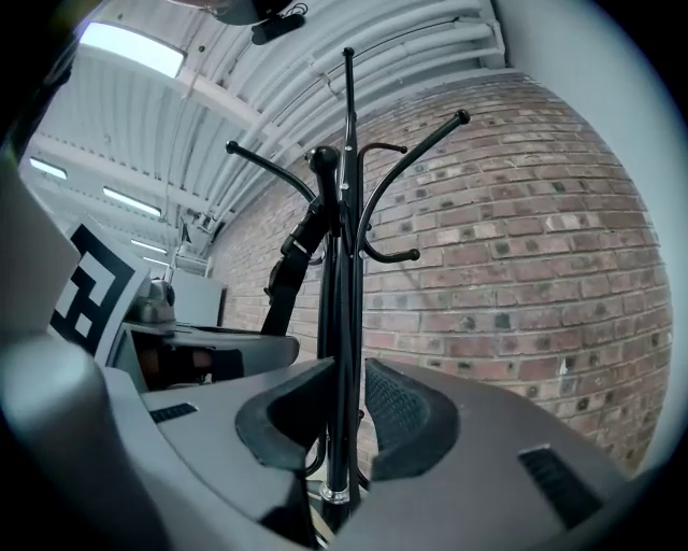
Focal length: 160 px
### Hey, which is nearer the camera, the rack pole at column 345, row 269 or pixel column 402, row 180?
The rack pole at column 345, row 269 is closer to the camera.

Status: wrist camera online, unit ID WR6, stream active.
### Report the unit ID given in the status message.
The unit ID is WR6.

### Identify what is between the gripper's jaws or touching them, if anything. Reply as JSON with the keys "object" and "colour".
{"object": "coat rack pole", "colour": "black"}

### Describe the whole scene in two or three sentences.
A wide-angle camera looks over a grey gripper toward a black coat rack with curved, ball-tipped hooks and a black strap hanging from it. A brick wall runs along the right side, while a card with a black-and-white square pattern is visible on the left. Overhead there is a white ceiling with exposed pipes and bright rectangular lights.

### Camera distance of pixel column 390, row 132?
It's roughly 63.9cm from the lens.

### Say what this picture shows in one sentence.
A gripper with dark padded jaws is positioned at a black coat rack that stands near a brick wall.

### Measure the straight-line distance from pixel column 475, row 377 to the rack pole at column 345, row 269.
Around 40.9cm.

